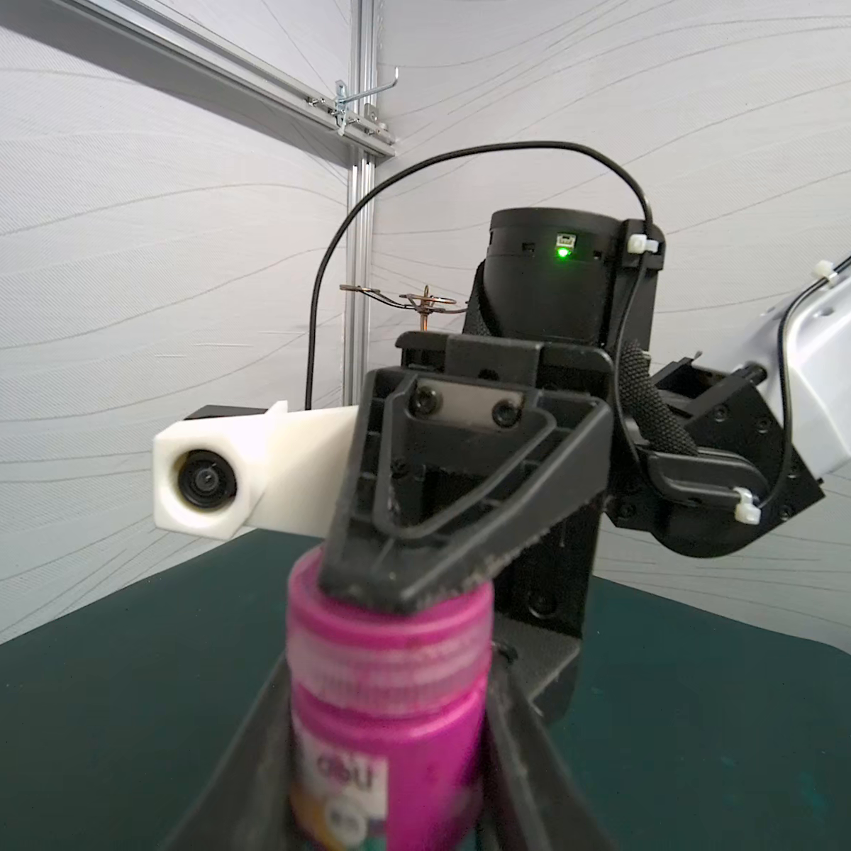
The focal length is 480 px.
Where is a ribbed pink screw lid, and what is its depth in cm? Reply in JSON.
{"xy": [390, 627], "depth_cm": 7.0}
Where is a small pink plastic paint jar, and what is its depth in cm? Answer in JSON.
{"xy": [386, 737], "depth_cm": 6.9}
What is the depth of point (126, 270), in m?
0.520
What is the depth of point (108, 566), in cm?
54.8
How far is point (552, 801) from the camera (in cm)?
6.5
